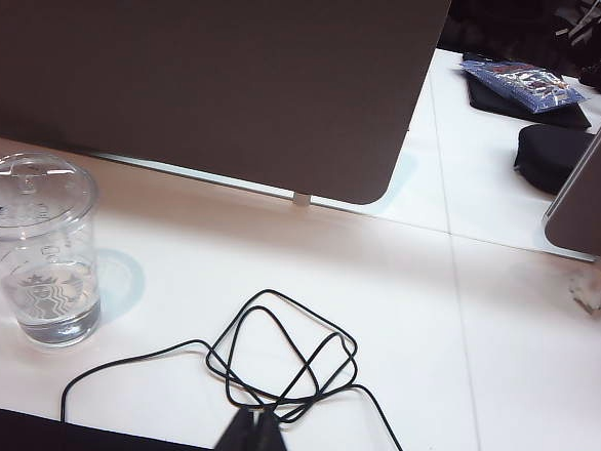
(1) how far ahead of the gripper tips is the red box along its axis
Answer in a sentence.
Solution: There isn't a red box in this view.
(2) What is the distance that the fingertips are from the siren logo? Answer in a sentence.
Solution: From the end effector fingertips to the siren logo it is 325 mm.
